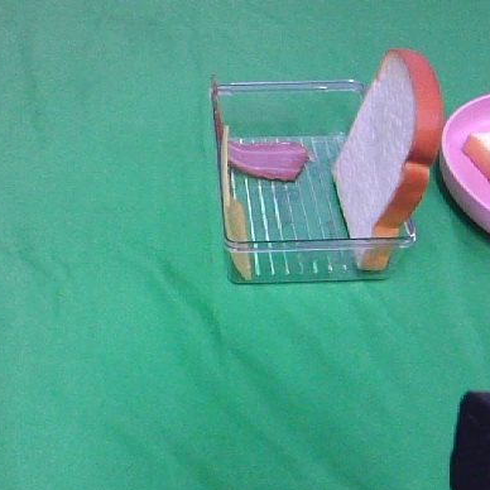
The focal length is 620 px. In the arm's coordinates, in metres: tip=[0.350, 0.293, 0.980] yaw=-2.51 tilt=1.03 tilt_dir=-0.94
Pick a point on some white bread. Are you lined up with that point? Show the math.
White bread: at (388, 154)
Spot straight below the gripper: below the picture
Error right in the picture ≈ 0.128 m
Error up in the picture ≈ 0.273 m
Picture right, in the arm's axes = (cos(yaw), sin(yaw)) = (cos(-2.51), sin(-2.51)) = (-0.807, -0.590)
Picture up, in the arm's axes = (-sin(yaw), cos(yaw)) = (0.590, -0.807)
Move = error right · picture right + error up · picture up = 0.128 · (-0.807, -0.590) + 0.273 · (0.590, -0.807) = (0.058, -0.296) m
Goal = tip + move = (0.350, 0.293) + (0.058, -0.296) = (0.408, -0.003) m
Distance to move = √(0.058² + (-0.296)²) = 0.302 m
Lined up (within 0.02 m)? 0.302 ≥ 0.02, so no
